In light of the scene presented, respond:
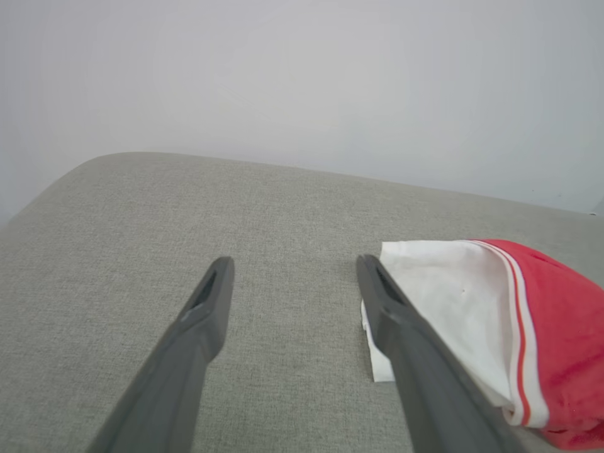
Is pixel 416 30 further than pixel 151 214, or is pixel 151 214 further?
pixel 416 30

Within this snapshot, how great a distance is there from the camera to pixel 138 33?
0.47 m

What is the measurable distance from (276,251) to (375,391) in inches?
5.63

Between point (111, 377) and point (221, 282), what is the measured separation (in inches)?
6.66

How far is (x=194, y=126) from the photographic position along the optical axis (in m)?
0.58

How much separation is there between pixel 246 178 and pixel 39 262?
0.24 metres

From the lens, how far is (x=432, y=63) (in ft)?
1.67

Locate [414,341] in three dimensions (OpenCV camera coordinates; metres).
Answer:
(0.025, 0.025, 0.069)

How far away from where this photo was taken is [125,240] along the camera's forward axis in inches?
11.50

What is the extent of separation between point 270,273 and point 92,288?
0.14 metres

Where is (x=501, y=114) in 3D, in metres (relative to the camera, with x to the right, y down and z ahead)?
(0.371, -0.208, 0.567)

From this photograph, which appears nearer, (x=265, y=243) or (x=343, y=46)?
(x=265, y=243)

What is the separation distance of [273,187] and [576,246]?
14.45 inches

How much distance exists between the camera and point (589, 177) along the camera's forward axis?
64.9 centimetres

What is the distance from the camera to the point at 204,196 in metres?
0.36

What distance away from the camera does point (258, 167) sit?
43.9cm

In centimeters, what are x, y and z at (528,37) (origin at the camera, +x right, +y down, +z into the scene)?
(37.0, -30.9, 48.6)

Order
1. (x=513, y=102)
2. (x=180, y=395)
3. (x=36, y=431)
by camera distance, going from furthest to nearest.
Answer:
1. (x=513, y=102)
2. (x=36, y=431)
3. (x=180, y=395)

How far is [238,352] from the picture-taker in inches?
8.57

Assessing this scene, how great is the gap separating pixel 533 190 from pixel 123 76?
0.85 m

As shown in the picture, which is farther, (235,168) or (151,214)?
(235,168)

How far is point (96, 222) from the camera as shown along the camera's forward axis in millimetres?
311

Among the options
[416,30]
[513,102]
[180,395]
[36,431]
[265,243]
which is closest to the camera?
[180,395]
